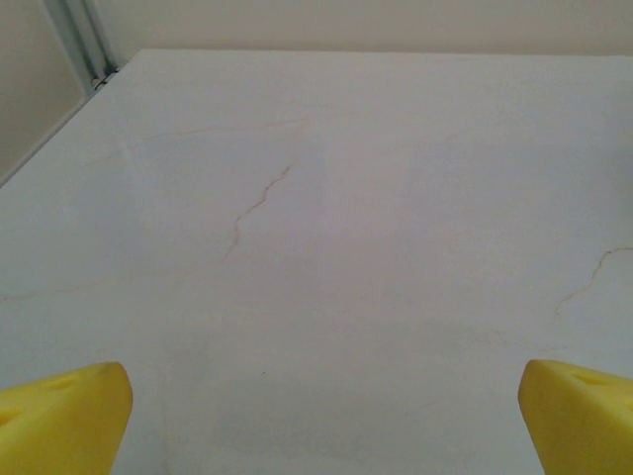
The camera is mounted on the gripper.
**Question:** Need the closer of the spot at pixel (585, 416) and the spot at pixel (336, 39) to the camera. Reply in plain English.
**Answer:** The spot at pixel (585, 416) is nearer the lens.

**Question:** need distance the spot at pixel (479, 146) to the spot at pixel (22, 175)
Reply in plain English.
**Answer:** Roughly 346 millimetres in a straight line.

**Question:** What's the range from the camera to the spot at pixel (533, 189)? Reply in plain English.
**Answer:** Depth: 264 millimetres.

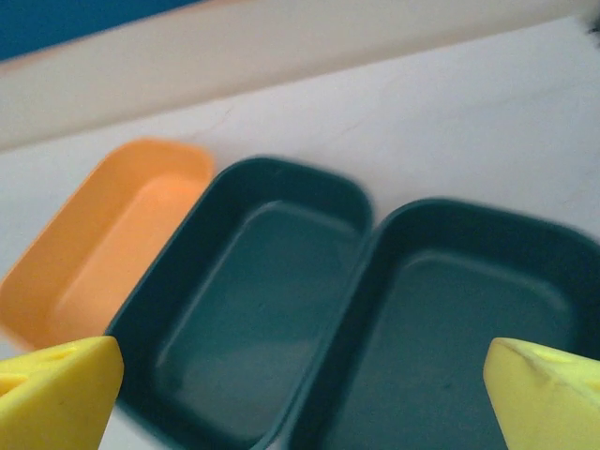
**Question:** Need the closer of the spot at pixel (417, 34) and the spot at pixel (443, 316) to the camera. Reply in plain English.
**Answer:** The spot at pixel (443, 316) is nearer the lens.

**Question:** need distance the spot at pixel (417, 34) to the spot at pixel (393, 426)
Reply in plain English.
**Answer:** Roughly 459 millimetres in a straight line.

**Question:** What's the range from the camera to the spot at pixel (488, 65)? Reply in plain English.
**Answer:** Depth: 440 millimetres.

